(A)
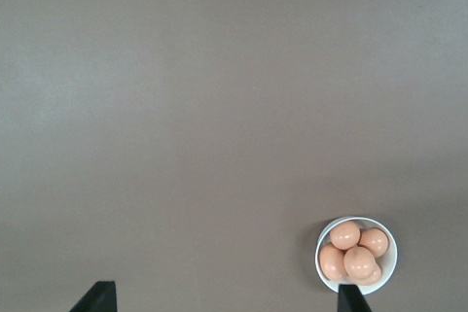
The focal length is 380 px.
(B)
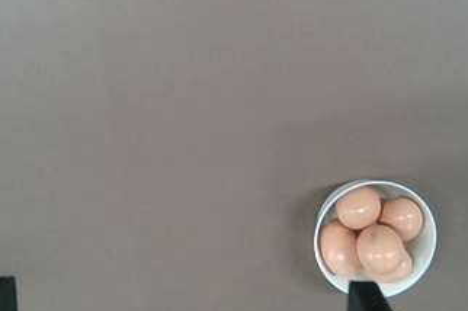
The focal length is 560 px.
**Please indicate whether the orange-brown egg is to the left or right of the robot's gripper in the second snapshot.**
right

